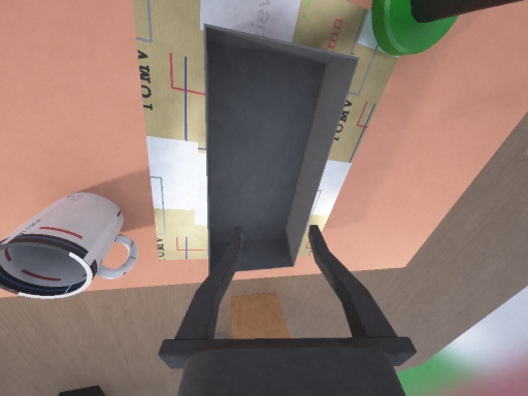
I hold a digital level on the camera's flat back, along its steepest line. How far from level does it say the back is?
34 deg.
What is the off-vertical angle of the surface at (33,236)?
0 deg.
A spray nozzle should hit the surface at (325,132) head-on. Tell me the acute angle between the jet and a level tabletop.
0 deg.
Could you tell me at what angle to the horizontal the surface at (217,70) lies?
0 deg.
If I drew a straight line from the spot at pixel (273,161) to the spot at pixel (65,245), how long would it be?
22 cm.
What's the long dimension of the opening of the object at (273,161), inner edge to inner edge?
25 cm.
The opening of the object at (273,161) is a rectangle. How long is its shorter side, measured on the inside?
12 cm.
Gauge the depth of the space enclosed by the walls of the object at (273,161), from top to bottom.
6 cm.
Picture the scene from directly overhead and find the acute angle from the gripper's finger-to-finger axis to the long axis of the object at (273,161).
82 deg.
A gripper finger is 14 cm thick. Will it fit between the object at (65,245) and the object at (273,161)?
No.
